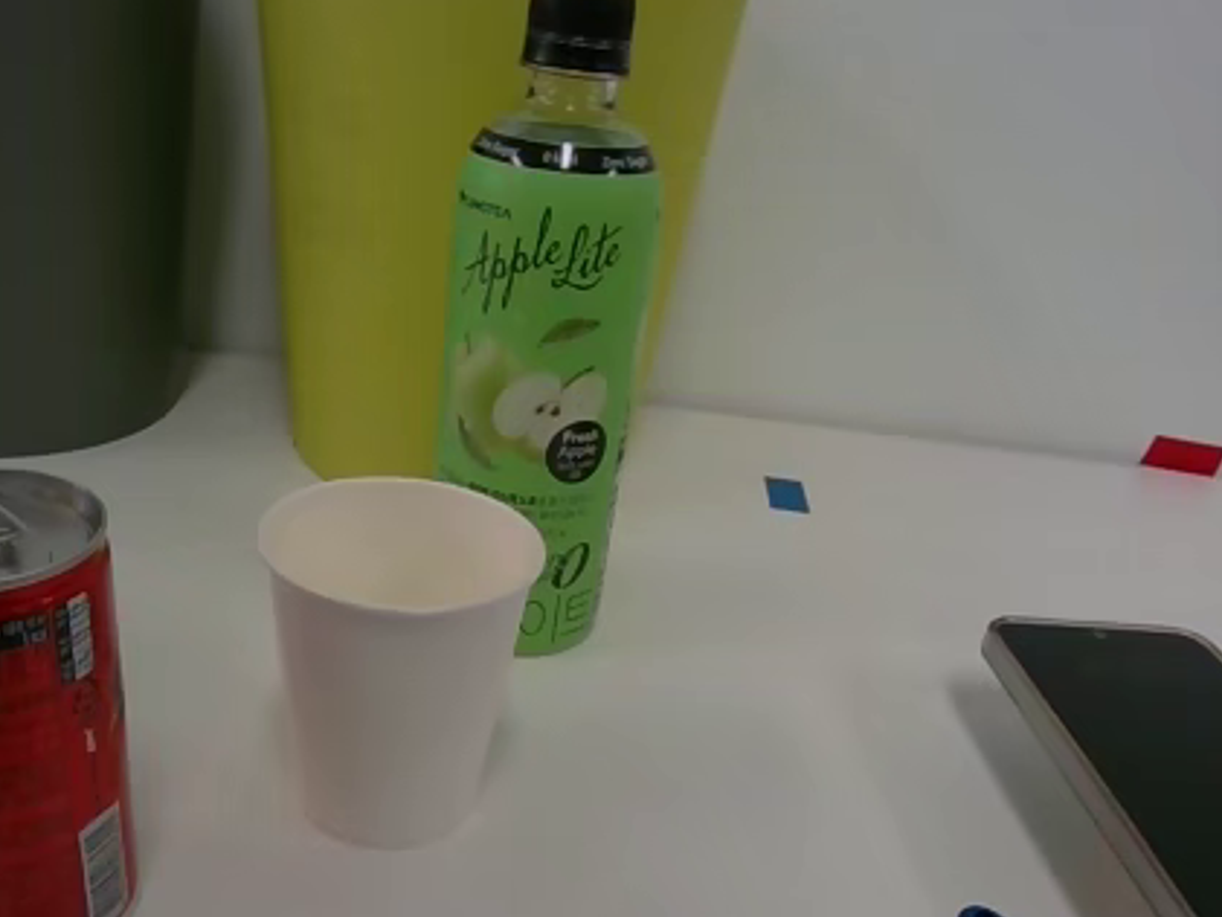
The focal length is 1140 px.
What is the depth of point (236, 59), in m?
0.541
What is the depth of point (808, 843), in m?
0.331
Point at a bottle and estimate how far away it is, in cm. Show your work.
Location: (552, 224)
Edge pixels: (447, 309), (641, 327)
Apparent size = sqrt((641 - 447)**2 + (327 - 309)**2) = 195 px
Physical size ~ 5.9 cm
Distance from the camera = focal length * physical size / apparent size = 1140 * 5.9 / 195 = 34.5 cm
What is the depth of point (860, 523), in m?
0.528
